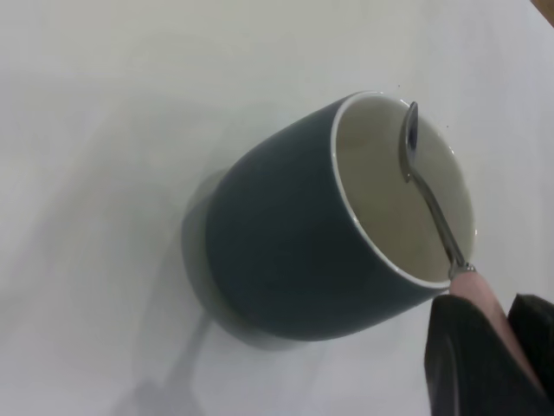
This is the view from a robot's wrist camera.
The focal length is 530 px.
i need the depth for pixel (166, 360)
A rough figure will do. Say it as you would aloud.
Twenty-two centimetres.
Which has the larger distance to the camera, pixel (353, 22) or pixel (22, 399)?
Pixel (353, 22).
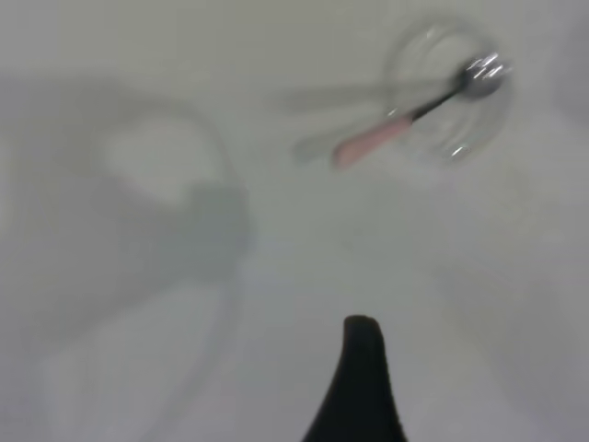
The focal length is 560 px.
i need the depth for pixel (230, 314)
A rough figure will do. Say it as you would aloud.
Thirty-five centimetres.
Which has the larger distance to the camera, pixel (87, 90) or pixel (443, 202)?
Pixel (443, 202).
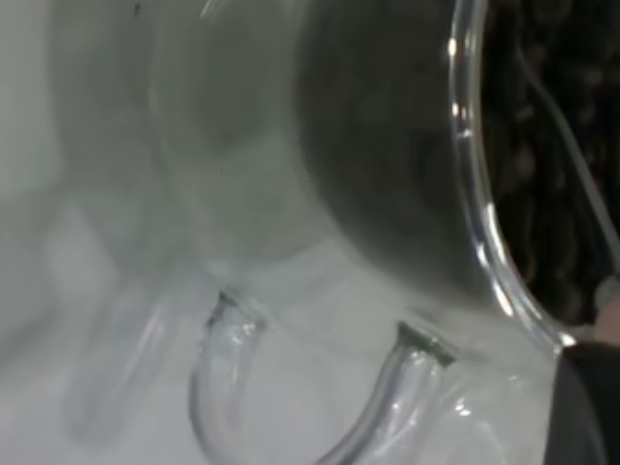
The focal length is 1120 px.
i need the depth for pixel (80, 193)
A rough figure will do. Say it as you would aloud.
Twenty centimetres.
